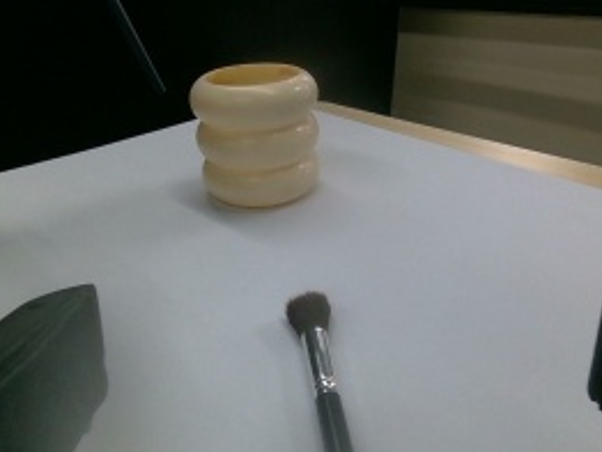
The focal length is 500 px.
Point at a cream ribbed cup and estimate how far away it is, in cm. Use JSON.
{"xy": [251, 99], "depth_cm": 36.2}
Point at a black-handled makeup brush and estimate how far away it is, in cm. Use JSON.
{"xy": [309, 308], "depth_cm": 27.7}
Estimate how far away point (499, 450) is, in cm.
21.0
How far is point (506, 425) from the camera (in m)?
0.220
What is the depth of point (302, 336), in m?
0.273
